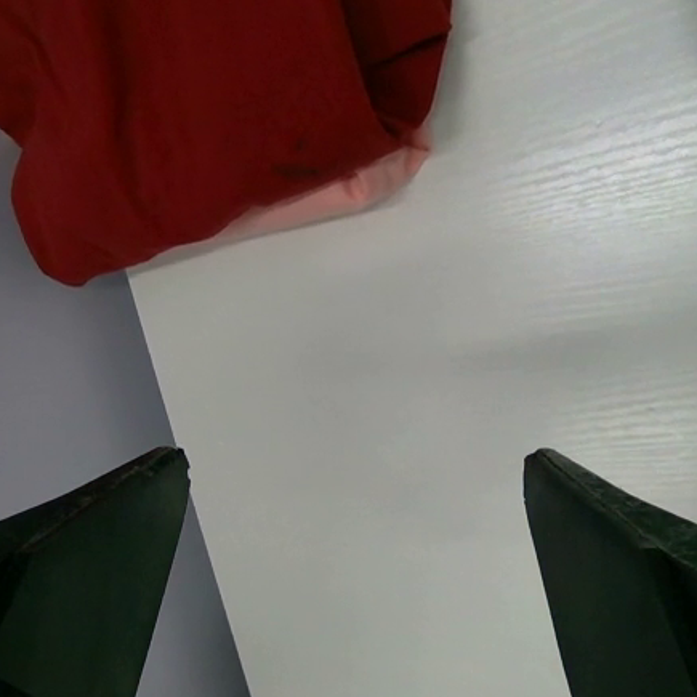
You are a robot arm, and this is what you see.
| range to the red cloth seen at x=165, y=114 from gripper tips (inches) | 7.1 |
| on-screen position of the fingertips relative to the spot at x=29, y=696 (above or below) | above |
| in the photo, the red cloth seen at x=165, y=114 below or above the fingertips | above |
